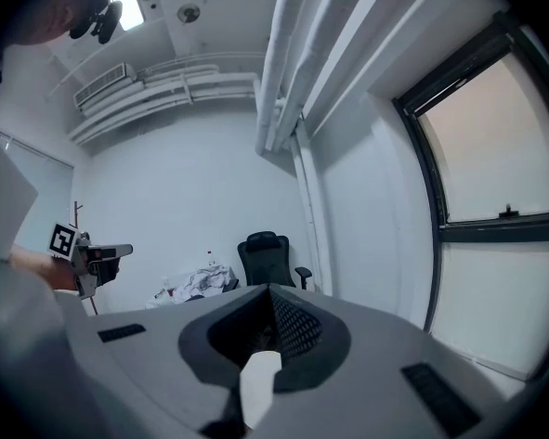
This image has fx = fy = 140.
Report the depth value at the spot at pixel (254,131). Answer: 153 centimetres
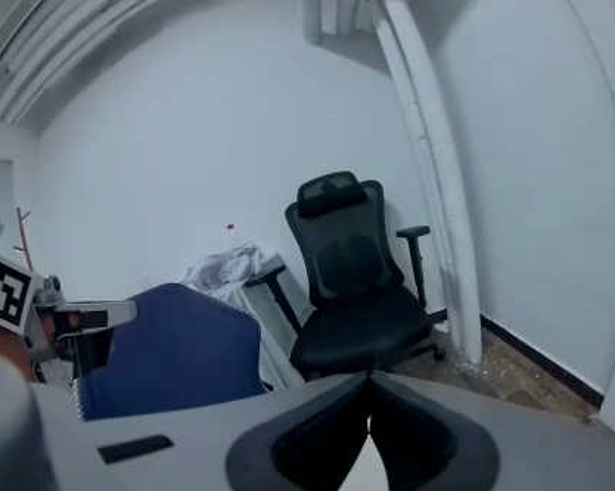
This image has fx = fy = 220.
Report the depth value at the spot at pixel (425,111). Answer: 69 centimetres
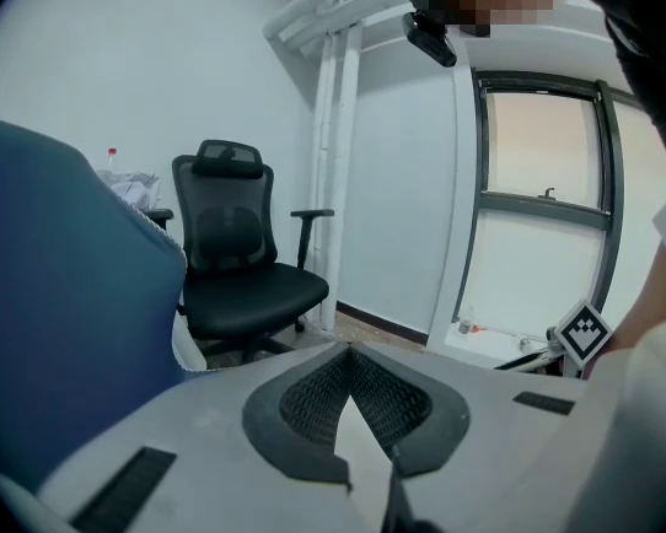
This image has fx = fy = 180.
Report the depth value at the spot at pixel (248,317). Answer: 50 centimetres
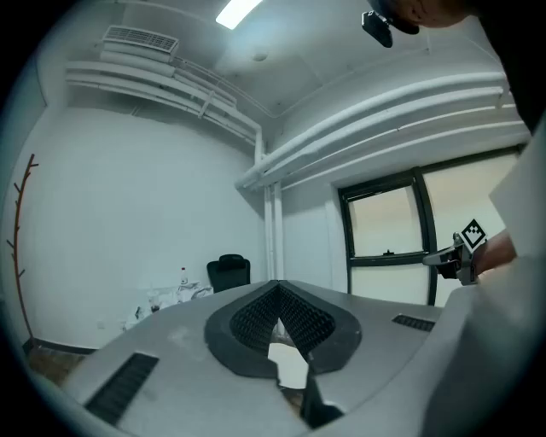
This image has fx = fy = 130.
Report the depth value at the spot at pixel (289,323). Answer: 9 centimetres
